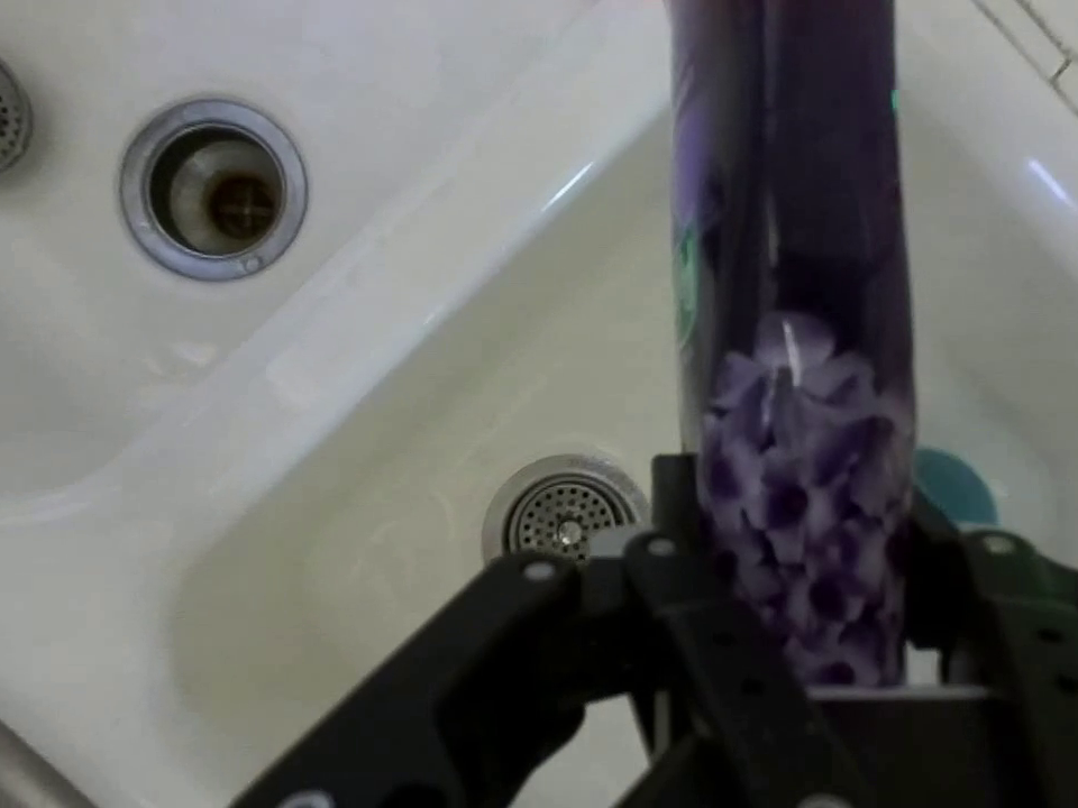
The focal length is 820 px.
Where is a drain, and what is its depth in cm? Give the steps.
Position in the image: (213, 172)
Opposite edges: (120, 190), (305, 190)
Size in pixels = 305 - 120 = 185 px
Real size ≈ 11.2 cm
Depth = focal length * real size / size in pixels = 820 * 11.2 / 185 = 49.6 cm
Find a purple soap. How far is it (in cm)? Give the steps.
Position in the image: (792, 278)
Opposite edges: (680, 347), (910, 337)
Size in pixels = sqrt((910 - 680)^2 + (347 - 337)^2) = 230 px
Real size ≈ 3.7 cm
Depth = focal length * real size / size in pixels = 820 * 3.7 / 230 = 13.2 cm
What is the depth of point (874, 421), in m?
0.126
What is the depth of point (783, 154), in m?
0.126
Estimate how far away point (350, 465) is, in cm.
44.4
